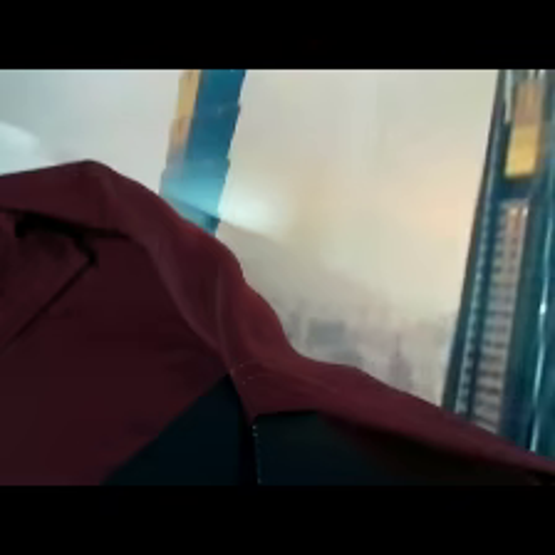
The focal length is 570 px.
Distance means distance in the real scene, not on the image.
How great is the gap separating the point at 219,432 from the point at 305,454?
2.4cm

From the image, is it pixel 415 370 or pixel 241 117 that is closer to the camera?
pixel 415 370

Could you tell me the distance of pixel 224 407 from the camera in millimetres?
159

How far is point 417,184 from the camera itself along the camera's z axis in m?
0.357

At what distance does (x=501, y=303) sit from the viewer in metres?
0.306

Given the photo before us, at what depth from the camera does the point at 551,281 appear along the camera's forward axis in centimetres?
29.4

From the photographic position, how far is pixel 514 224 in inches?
12.26

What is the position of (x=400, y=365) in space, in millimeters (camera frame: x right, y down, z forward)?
(94, 34, 336)

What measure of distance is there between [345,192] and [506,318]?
0.143 meters

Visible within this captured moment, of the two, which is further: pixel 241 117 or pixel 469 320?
pixel 241 117

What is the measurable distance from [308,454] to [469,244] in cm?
23.6

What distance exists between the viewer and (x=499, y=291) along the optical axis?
308 millimetres

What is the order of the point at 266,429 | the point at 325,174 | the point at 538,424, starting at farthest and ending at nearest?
1. the point at 325,174
2. the point at 538,424
3. the point at 266,429

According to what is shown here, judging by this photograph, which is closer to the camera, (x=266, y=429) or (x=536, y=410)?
(x=266, y=429)

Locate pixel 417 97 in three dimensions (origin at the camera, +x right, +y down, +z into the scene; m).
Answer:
(0.115, -0.138, 0.372)

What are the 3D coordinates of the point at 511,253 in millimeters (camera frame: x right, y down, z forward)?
(147, -29, 308)

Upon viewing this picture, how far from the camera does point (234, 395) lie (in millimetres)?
168

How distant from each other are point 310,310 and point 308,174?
0.106 meters

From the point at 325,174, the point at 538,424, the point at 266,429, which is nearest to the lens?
the point at 266,429

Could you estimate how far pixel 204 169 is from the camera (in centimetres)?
49.9

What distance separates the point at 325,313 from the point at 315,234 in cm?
6.0

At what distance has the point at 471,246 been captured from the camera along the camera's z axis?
32.4 centimetres
